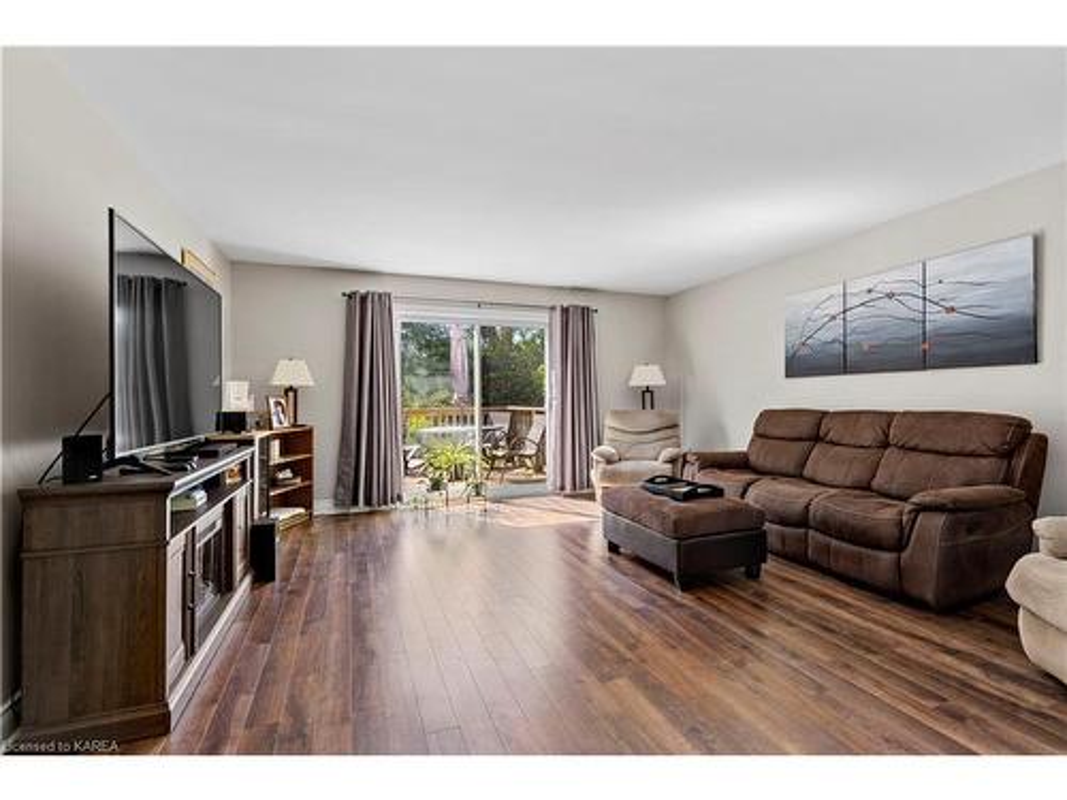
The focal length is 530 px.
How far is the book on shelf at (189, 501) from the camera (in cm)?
213.1
